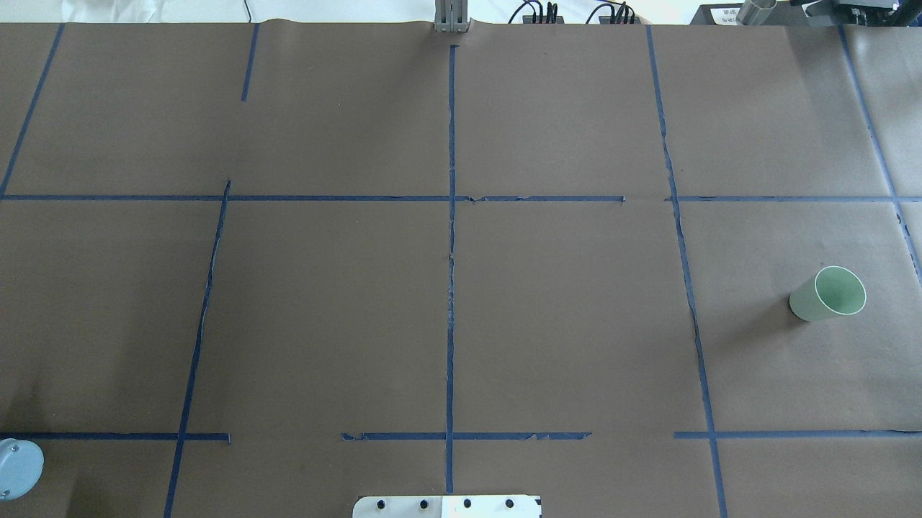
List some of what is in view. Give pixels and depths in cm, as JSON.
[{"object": "silver metal cup", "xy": [752, 12], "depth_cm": 107.6}, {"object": "aluminium frame post", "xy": [450, 16], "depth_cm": 98.8}]
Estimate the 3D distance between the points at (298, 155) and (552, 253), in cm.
49.5
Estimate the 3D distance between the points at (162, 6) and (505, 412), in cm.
121.1
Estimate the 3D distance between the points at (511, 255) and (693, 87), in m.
0.51
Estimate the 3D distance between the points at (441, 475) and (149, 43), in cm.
101.1
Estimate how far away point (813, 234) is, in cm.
87.8
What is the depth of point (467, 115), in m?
0.96
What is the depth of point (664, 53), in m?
1.02
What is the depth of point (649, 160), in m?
0.93
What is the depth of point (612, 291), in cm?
84.3
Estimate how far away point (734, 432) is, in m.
0.76
